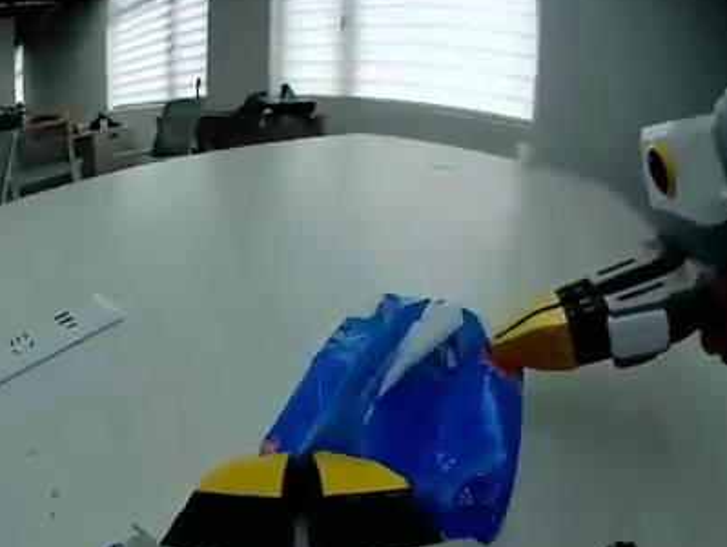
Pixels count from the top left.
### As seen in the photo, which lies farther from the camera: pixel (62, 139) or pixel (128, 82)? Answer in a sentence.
Comparing pixel (62, 139) with pixel (128, 82), the object at greater depth is pixel (128, 82).

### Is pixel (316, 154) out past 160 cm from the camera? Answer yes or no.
no

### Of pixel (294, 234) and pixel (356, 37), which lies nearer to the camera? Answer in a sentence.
Of pixel (294, 234) and pixel (356, 37), the lower depth value goes to pixel (294, 234).

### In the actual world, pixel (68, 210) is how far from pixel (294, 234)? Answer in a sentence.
Pixel (294, 234) lies at a distance from pixel (68, 210) of about 40.3 cm.

